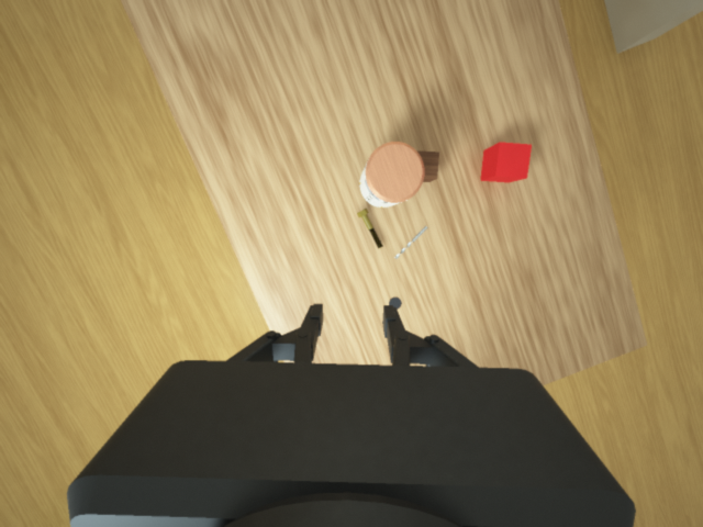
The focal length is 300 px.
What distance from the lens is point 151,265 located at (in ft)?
4.47

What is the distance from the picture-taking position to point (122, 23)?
4.034ft

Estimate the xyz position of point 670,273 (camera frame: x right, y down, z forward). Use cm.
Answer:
(158.3, 5.2, 147.3)

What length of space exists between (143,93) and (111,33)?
10.12 inches

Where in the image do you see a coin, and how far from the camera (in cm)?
(395, 302), 49.7 cm

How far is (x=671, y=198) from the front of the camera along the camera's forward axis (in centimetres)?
142.3

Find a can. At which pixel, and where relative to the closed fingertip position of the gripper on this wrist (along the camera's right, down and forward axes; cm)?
(391, 175), offset (4.8, -13.8, 19.1)

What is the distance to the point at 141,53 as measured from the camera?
1.25 meters

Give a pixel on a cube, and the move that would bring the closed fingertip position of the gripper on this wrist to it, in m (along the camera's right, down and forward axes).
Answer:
(430, 165), offset (0.114, -0.173, 0.262)

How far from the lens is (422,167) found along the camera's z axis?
36.5cm

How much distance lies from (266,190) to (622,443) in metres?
2.21

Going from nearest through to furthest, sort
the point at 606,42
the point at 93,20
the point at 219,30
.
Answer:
the point at 219,30
the point at 93,20
the point at 606,42

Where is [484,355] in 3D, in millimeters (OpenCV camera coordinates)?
(233, 160, 518)

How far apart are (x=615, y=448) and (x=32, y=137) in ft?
10.46

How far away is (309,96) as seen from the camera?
1.481ft

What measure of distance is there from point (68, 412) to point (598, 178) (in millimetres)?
2189

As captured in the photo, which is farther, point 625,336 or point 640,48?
point 640,48

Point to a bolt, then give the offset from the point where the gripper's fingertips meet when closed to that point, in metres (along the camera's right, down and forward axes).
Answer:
(369, 227), offset (0.028, -0.086, 0.296)

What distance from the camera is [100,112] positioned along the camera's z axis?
127.0 cm

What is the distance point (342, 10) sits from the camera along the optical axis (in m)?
0.44

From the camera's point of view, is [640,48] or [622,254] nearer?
[622,254]
